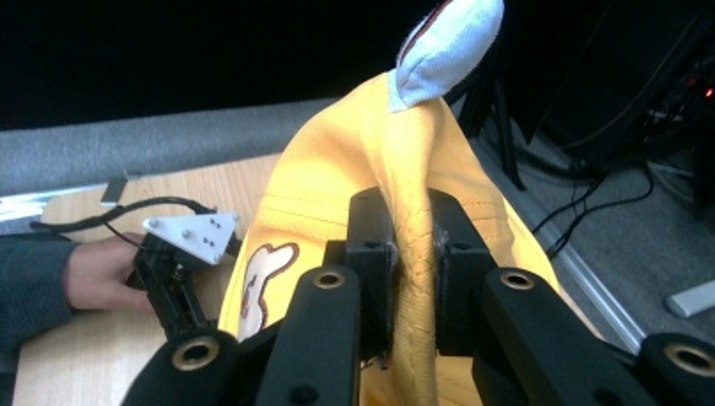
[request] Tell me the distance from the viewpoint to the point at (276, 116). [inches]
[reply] 59.4 in
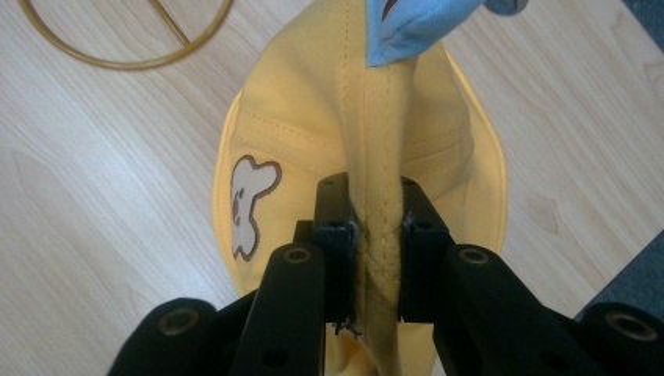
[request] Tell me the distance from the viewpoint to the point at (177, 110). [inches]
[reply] 10.1 in
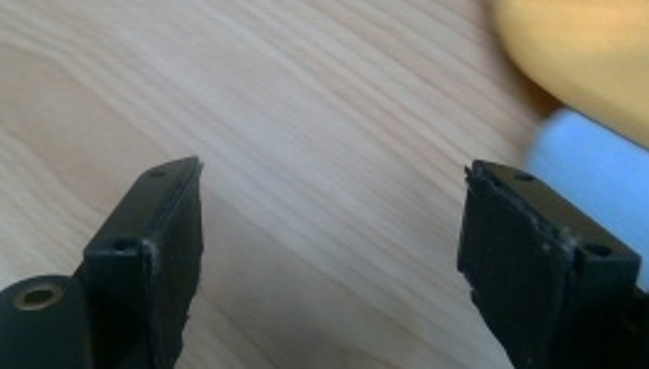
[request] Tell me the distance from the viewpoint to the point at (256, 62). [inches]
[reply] 5.9 in
